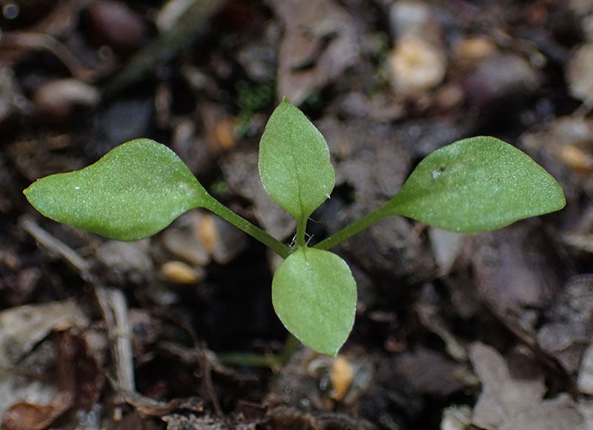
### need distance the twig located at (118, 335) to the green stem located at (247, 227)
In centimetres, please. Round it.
1 centimeter

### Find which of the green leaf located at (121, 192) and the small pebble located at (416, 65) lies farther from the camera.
The small pebble

